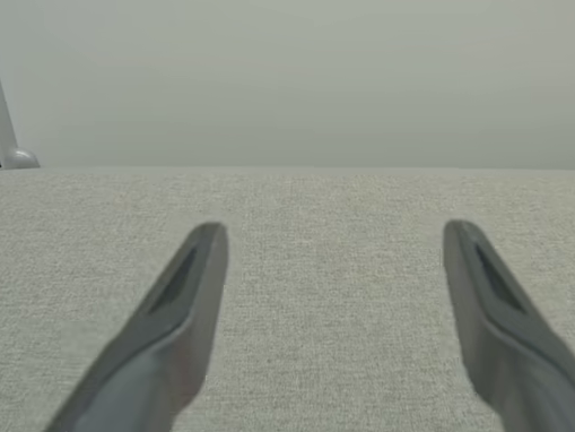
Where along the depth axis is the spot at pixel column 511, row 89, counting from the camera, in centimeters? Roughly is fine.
65 cm
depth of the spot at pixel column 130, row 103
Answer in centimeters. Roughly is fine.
70 cm
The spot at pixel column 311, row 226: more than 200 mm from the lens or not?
Yep
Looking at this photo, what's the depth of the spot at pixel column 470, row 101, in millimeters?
664 mm
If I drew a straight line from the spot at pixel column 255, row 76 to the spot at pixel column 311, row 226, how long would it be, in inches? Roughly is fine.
14 in
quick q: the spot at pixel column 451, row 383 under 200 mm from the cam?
Nope
